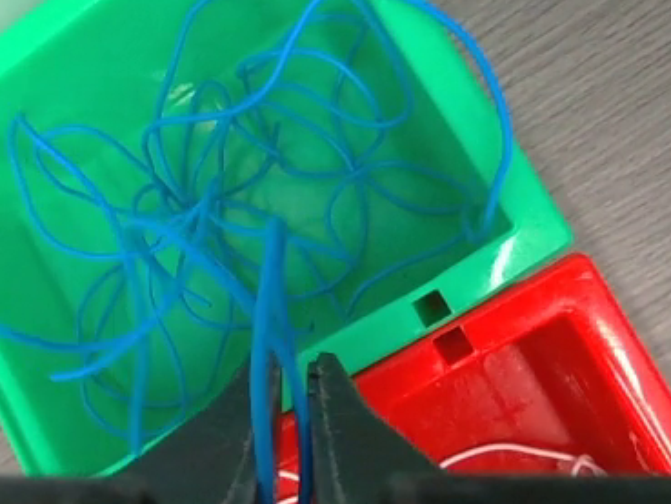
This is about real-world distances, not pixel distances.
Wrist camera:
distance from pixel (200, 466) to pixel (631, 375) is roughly 4.2 inches
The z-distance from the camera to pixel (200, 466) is 3.3 inches.
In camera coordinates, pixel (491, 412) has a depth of 9.2 inches.
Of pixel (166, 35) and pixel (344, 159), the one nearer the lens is pixel (166, 35).
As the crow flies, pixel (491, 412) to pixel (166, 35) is 6.1 inches.
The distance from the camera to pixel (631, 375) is 6.0 inches.
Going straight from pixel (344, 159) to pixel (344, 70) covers 1.2 inches.
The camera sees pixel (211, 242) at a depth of 9.9 inches.
